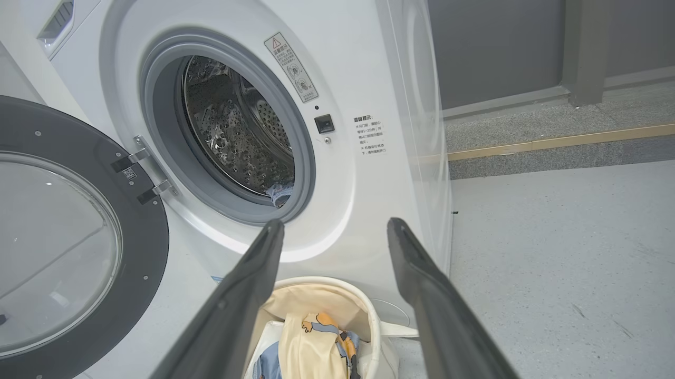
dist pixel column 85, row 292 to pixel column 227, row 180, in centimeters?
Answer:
Approx. 31.5 centimeters.
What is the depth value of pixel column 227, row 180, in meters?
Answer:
Approx. 0.582 meters.
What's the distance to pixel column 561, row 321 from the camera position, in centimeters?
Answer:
Approx. 49.7 centimeters.
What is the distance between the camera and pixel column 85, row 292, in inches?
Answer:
Approx. 17.2 inches.
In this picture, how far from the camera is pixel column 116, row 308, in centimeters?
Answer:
Approx. 47.1 centimeters.
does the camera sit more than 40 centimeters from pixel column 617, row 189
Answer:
Yes.
